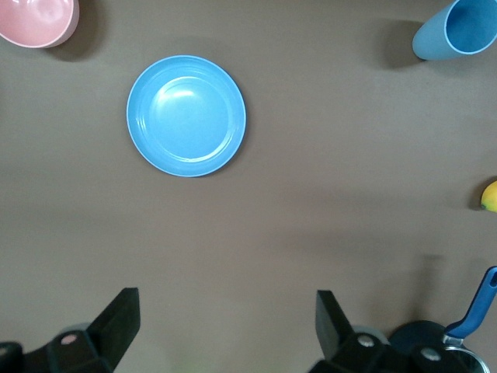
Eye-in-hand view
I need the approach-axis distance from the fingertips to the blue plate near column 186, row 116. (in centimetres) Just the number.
37.3
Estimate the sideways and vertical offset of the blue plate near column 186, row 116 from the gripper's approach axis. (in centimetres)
9.5 to the left and 14.1 up
